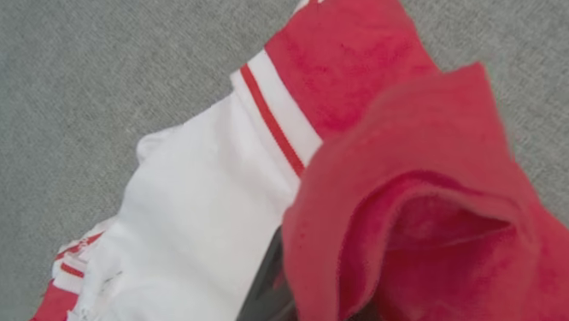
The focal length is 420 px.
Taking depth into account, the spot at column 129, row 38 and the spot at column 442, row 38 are 136 millimeters apart.
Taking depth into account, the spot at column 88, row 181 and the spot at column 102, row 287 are 59 millimeters apart.
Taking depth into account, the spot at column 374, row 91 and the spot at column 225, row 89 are 67 millimeters apart.
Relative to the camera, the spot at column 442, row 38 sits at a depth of 144 millimeters.
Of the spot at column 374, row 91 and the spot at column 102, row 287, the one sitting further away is the spot at column 102, row 287.
